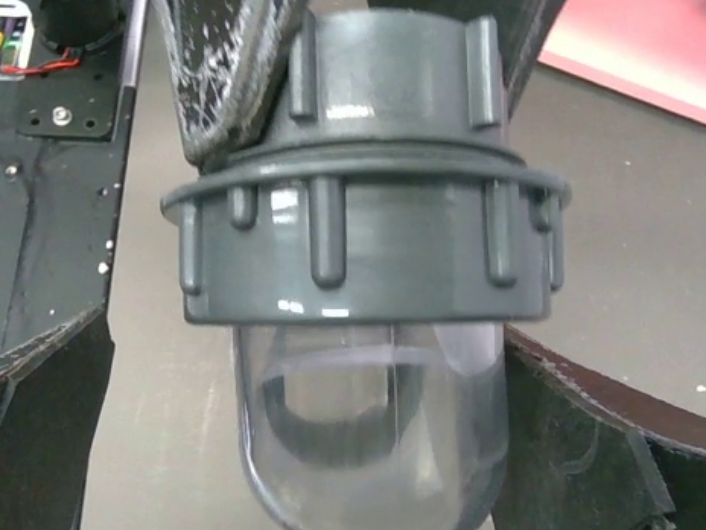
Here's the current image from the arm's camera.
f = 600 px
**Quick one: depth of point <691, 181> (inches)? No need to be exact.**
19 in.

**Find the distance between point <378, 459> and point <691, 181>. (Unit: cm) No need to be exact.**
47 cm.

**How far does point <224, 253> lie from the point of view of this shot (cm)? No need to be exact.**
8 cm.

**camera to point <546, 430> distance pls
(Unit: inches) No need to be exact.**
4 in.

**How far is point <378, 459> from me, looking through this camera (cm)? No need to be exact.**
9 cm.

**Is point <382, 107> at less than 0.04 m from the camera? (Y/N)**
N.

